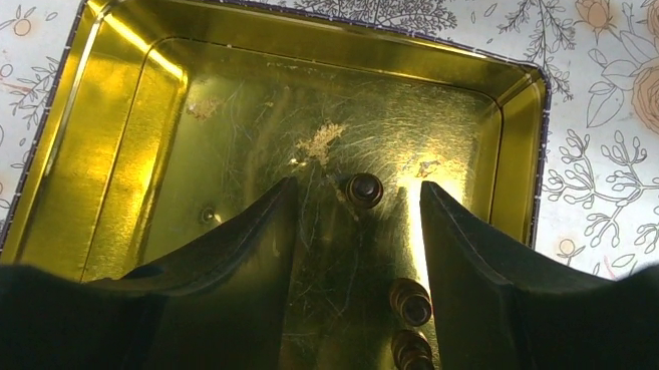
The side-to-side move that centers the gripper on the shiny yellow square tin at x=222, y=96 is 2.5 in left.
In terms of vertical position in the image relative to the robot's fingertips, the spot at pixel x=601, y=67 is further up.
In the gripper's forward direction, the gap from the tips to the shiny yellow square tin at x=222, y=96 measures 2.3 in.
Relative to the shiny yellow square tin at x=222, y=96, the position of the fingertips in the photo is lower.
